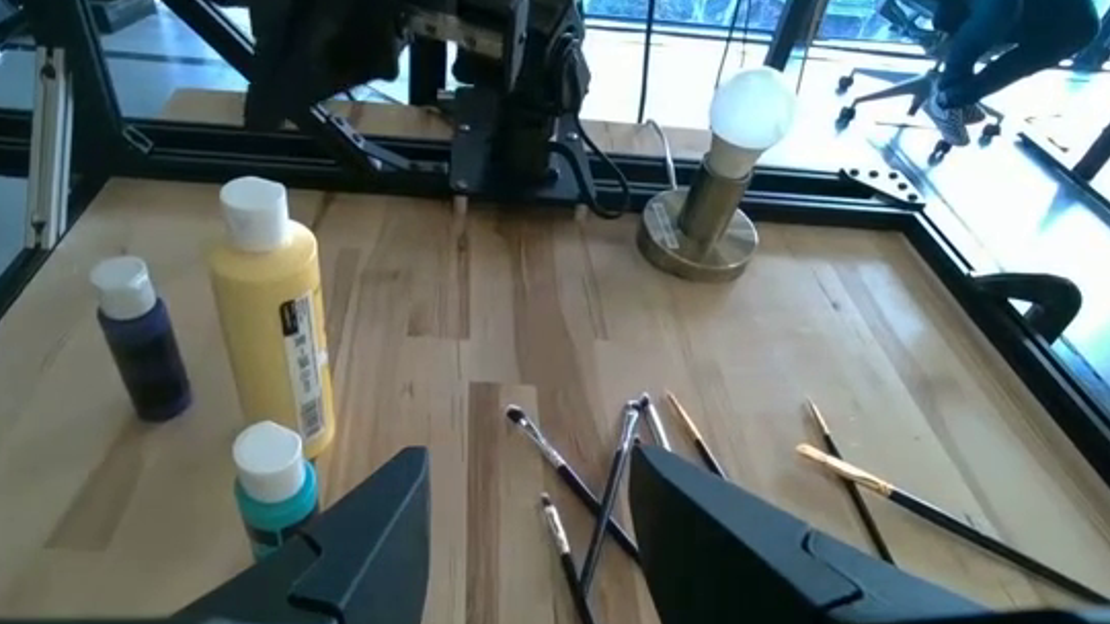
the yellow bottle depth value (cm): 29
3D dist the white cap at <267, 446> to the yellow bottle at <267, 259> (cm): 8
